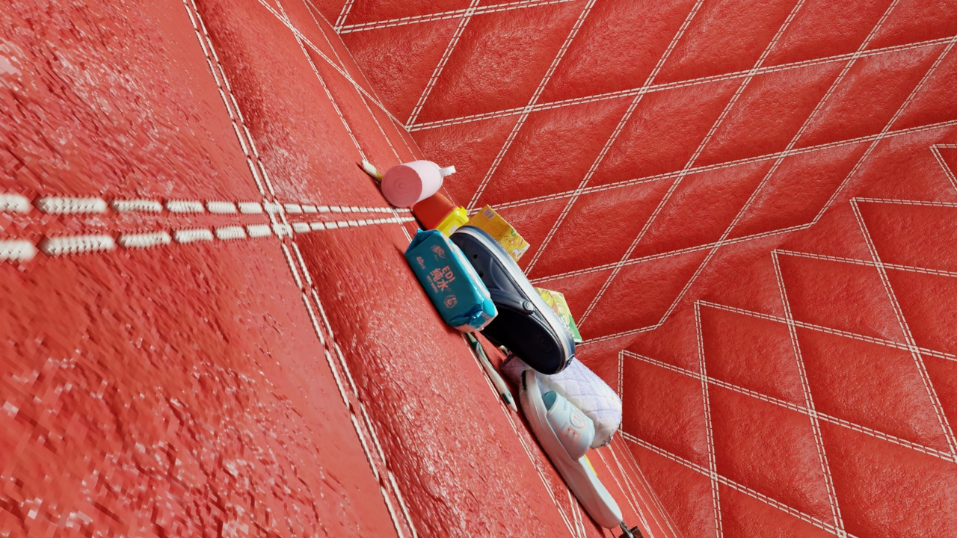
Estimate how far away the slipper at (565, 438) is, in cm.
94.8
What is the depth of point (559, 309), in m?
1.274
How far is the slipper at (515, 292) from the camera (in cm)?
97.3
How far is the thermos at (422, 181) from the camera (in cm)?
113.3
